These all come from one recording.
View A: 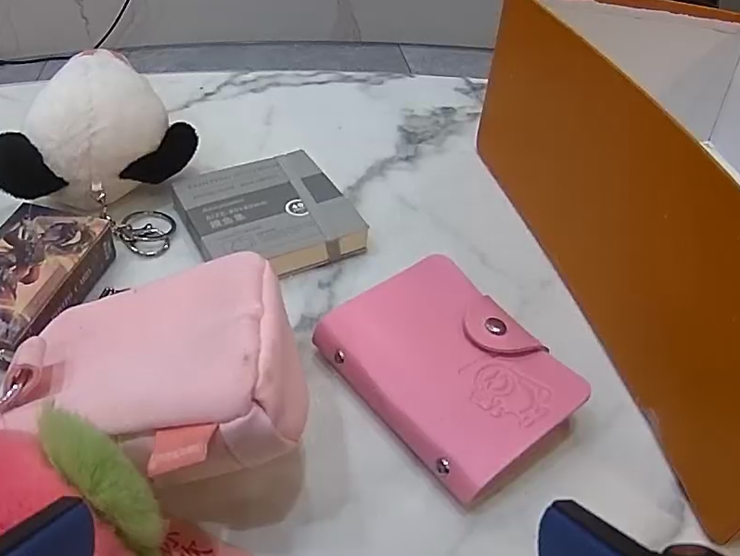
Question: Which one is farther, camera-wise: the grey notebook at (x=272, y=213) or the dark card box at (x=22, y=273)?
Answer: the grey notebook

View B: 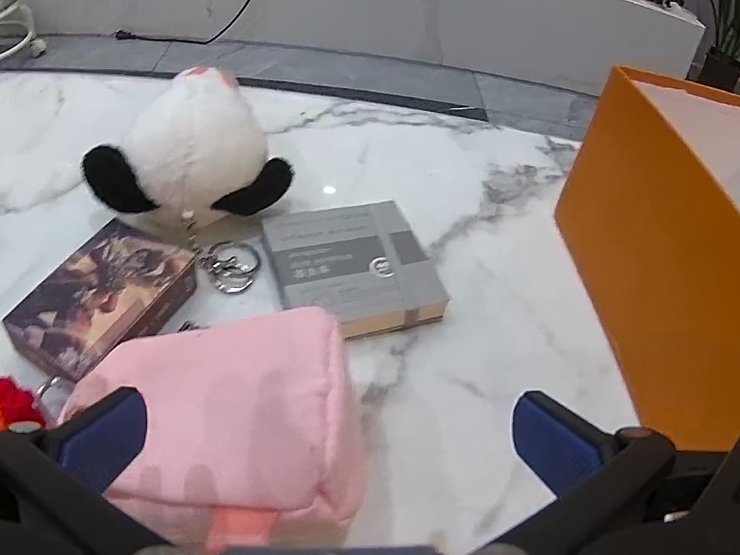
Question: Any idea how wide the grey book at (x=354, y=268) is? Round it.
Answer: ~8 cm

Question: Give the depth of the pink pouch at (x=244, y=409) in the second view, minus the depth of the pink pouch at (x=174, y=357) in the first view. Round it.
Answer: -4 cm

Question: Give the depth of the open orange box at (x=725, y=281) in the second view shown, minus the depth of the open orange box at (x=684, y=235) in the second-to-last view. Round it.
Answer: -4 cm

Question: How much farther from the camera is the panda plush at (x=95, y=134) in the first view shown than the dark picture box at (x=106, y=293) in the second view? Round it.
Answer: 8 cm

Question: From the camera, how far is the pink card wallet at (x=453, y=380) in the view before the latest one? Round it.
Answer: ~28 cm

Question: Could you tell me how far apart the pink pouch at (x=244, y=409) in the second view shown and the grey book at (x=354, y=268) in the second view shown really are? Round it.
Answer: ~12 cm

